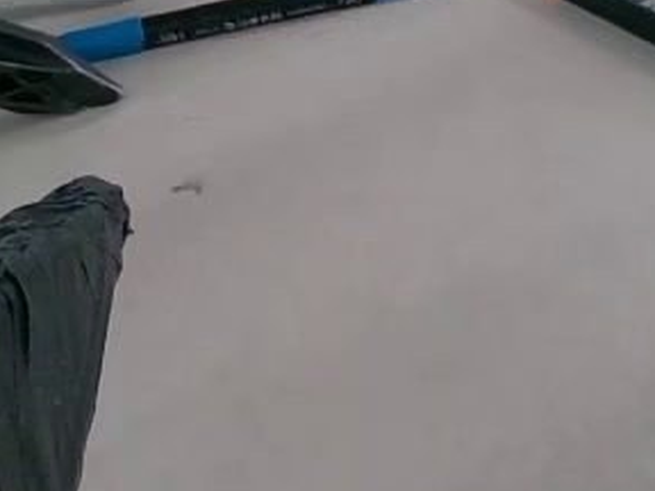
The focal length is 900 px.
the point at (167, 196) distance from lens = 23.7cm.
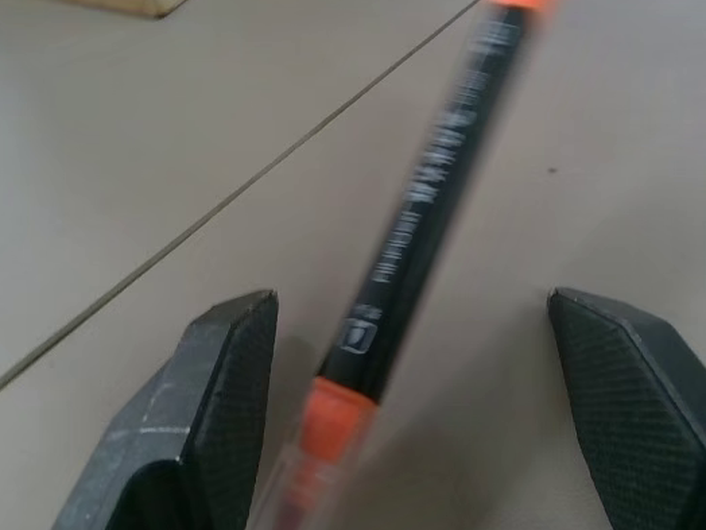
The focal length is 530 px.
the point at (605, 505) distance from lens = 7.6cm.
